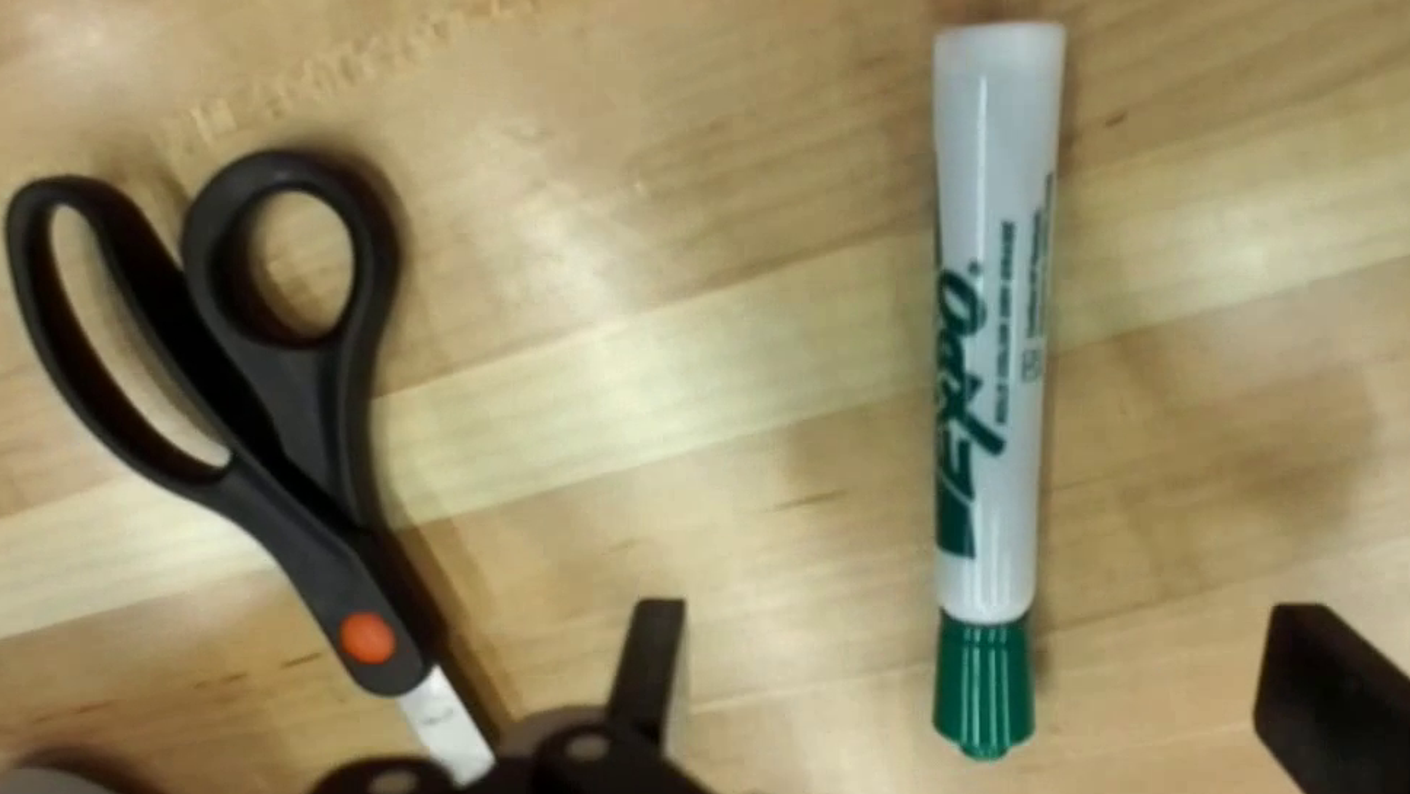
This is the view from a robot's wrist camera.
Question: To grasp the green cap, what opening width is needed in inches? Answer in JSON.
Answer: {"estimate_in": 0.7}

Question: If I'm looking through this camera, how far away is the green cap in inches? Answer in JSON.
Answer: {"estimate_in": 7.3}

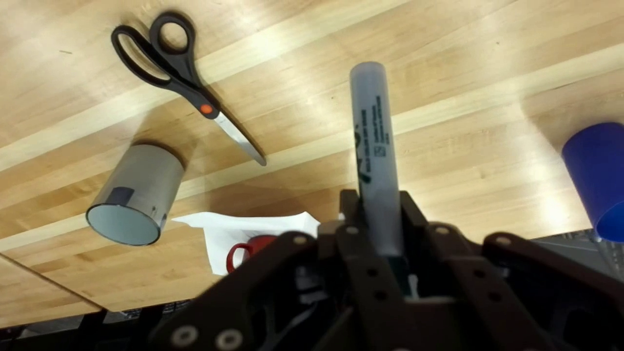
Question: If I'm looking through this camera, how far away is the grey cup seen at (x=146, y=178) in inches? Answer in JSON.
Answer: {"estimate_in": 14.6}

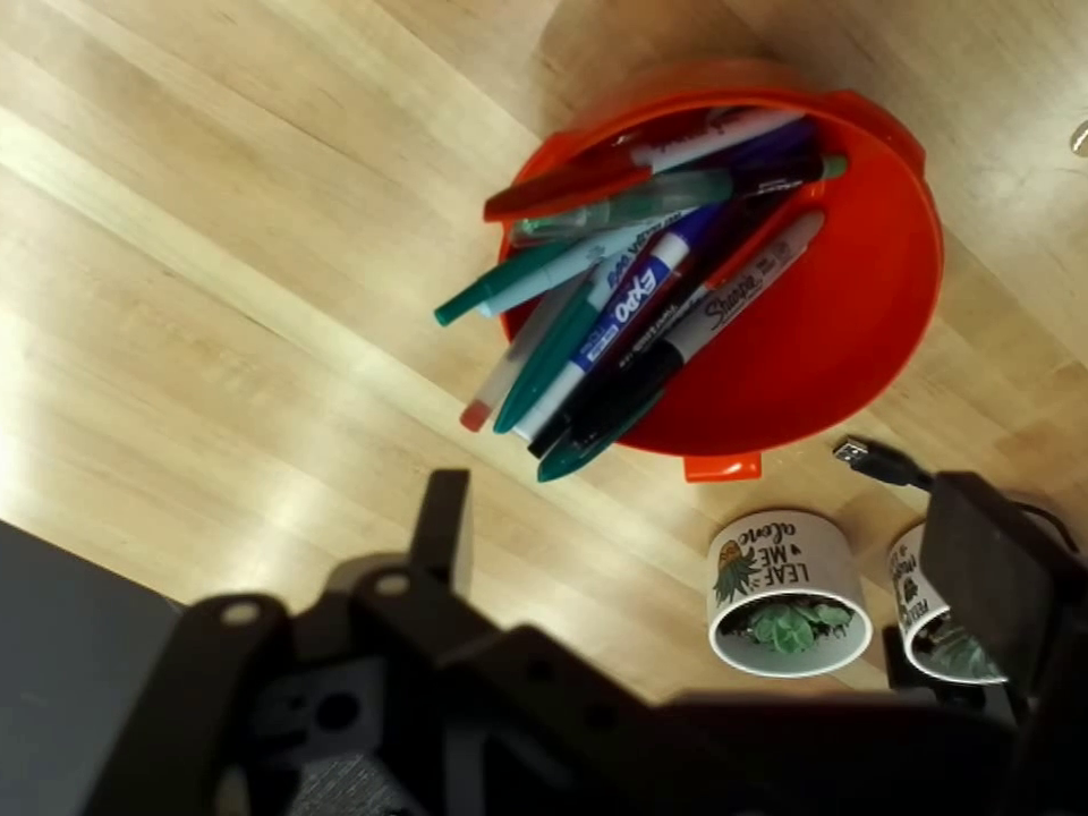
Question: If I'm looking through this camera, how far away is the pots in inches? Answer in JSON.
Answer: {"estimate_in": 16.6}

